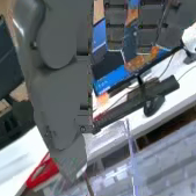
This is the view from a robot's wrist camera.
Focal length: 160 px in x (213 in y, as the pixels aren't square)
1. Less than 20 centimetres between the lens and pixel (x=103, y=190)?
no
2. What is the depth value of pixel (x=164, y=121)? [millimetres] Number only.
560
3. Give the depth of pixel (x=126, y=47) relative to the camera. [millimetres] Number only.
925
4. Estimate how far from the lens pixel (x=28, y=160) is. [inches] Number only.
37.6
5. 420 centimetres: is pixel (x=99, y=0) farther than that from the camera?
no
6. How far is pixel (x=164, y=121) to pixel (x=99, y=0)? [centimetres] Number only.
236.7
